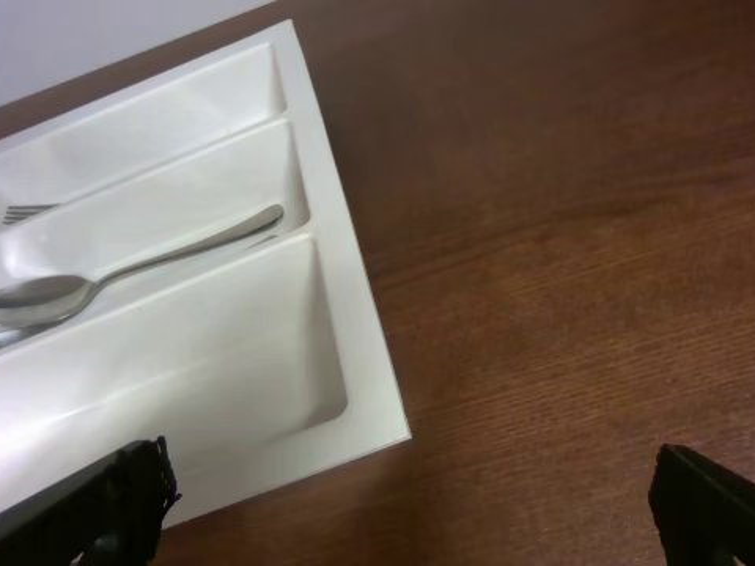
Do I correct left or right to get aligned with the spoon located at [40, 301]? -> left
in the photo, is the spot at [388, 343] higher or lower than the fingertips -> higher
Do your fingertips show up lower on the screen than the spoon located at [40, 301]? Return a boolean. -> true
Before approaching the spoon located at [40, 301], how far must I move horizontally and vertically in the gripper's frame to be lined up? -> left 22.3cm / down 6.8cm
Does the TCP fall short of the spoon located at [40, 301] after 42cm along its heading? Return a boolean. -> false
